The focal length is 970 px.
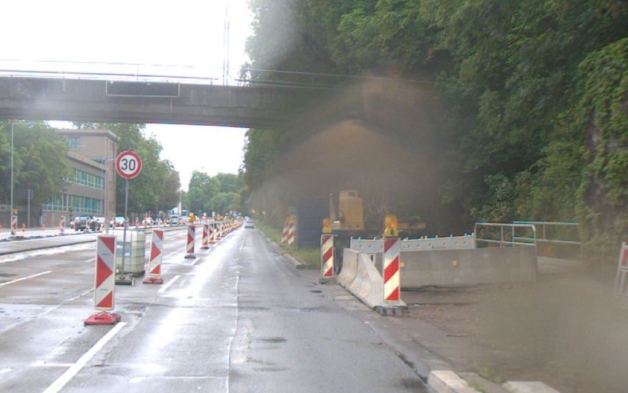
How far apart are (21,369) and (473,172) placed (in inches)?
998

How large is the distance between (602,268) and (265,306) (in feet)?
18.7

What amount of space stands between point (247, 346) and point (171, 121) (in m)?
24.3

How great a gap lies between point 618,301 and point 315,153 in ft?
137

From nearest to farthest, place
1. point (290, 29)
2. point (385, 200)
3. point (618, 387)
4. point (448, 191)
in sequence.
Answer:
point (618, 387), point (385, 200), point (448, 191), point (290, 29)

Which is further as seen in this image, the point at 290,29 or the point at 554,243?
the point at 290,29

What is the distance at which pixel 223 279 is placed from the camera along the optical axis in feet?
81.4

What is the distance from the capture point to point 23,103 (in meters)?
32.6

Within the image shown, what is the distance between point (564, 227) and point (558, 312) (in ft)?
29.1

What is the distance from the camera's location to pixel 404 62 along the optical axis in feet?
126

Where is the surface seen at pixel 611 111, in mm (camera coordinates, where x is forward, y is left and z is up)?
(16139, -4808, 1305)

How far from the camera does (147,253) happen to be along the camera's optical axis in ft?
76.3

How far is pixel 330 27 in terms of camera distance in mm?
50186

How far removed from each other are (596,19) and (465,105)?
47.5ft

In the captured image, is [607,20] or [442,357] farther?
[607,20]

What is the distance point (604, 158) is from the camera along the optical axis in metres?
16.1

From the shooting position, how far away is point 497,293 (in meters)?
19.7

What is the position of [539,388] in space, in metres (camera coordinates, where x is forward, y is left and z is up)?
(8.78, -2.01, -1.63)

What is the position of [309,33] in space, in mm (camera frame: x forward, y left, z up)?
(49443, 233, 7807)

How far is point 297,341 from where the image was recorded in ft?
40.5

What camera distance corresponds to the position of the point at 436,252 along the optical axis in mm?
21837

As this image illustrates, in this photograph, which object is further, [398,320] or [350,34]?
[350,34]

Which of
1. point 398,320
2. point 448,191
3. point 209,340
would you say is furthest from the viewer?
point 448,191
